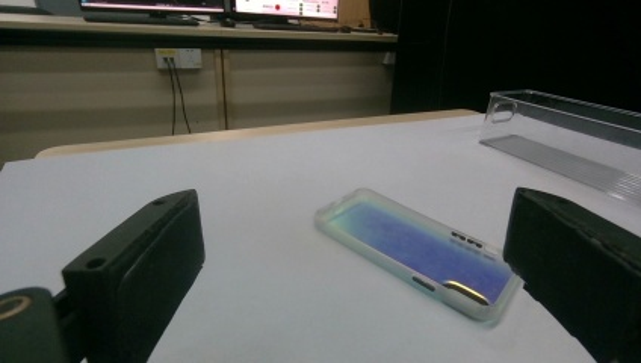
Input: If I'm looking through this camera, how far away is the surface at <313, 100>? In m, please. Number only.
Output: 1.74
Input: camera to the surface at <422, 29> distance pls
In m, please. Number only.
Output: 1.36
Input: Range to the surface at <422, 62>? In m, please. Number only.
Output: 1.43
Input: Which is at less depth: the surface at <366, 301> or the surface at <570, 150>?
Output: surface at <366, 301>
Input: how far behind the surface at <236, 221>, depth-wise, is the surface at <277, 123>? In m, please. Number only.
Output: 1.42
